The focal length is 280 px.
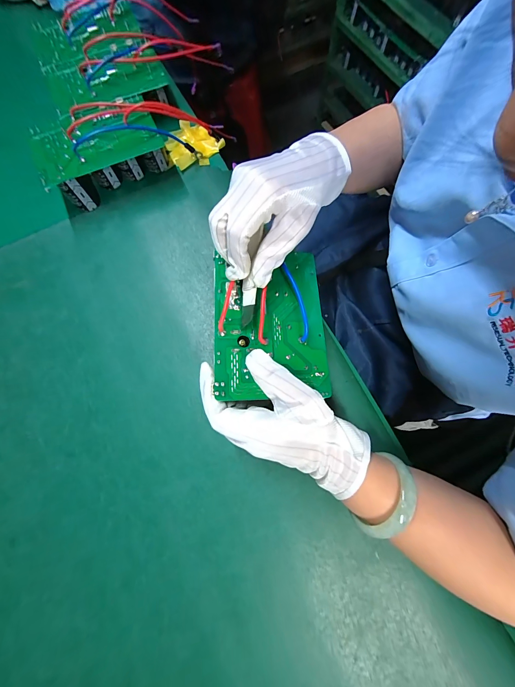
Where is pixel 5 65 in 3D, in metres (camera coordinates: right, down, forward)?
(-0.495, -0.550, 0.531)

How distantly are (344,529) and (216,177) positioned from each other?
468mm

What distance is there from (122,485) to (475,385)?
350 mm

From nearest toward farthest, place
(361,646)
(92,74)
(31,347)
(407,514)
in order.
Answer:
(407,514) < (361,646) < (31,347) < (92,74)

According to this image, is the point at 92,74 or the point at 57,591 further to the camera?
the point at 92,74

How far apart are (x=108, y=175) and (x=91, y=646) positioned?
1.703 feet

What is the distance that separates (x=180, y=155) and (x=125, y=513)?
458 millimetres

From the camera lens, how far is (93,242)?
382 mm

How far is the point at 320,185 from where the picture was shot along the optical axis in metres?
0.234

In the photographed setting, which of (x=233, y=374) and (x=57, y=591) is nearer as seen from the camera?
(x=233, y=374)

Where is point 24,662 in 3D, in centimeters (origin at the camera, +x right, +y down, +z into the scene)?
(-20.6, 28.0, 27.3)

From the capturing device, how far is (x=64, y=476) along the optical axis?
1.012 ft

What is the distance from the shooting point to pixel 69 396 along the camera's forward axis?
0.323 m

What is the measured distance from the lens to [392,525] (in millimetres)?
236

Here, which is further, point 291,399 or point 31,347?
point 31,347

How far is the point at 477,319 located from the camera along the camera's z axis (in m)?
0.232

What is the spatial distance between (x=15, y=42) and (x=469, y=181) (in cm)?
85.0

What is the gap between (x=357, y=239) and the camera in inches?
16.59

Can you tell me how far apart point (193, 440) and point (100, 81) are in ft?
1.649

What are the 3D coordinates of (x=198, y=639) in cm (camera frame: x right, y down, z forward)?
(-5.3, 26.5, 27.3)

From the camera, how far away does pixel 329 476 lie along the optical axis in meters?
0.245

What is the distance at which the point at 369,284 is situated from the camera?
16.33 inches

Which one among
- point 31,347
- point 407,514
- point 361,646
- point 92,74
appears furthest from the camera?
point 92,74
